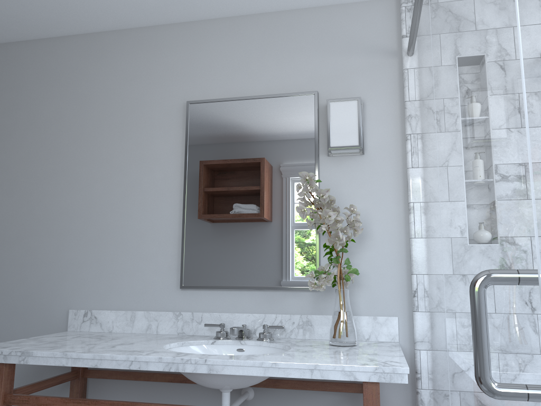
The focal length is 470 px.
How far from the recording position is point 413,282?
2083 millimetres

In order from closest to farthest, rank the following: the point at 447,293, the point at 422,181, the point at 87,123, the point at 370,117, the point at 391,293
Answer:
1. the point at 391,293
2. the point at 370,117
3. the point at 447,293
4. the point at 87,123
5. the point at 422,181

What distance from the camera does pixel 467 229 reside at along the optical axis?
98.4 inches

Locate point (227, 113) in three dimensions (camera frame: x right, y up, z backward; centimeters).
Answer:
(-22, 46, -242)

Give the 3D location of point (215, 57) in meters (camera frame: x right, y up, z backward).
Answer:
(-0.30, 0.78, -2.51)

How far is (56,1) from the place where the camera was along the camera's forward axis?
94.8 inches

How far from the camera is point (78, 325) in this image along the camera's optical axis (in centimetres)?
241

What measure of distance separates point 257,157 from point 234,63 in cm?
55

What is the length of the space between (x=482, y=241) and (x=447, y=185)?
44cm

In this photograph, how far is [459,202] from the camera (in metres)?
2.62

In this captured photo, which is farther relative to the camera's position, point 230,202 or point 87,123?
point 87,123

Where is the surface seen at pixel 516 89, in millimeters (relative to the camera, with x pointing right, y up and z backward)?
(1515, 701, -2886)

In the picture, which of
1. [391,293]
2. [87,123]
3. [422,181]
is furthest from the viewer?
[422,181]

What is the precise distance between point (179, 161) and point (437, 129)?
1.64 m

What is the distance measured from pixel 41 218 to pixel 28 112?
634 millimetres

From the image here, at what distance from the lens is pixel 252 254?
2272 millimetres

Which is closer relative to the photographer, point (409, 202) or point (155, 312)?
point (409, 202)

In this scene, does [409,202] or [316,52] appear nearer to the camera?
[409,202]

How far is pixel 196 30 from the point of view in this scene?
8.41 feet

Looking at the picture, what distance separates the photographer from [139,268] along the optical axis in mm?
2413

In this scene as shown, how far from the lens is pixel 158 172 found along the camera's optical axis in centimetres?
248

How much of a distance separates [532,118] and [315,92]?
1.44 meters

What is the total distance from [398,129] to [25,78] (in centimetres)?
215
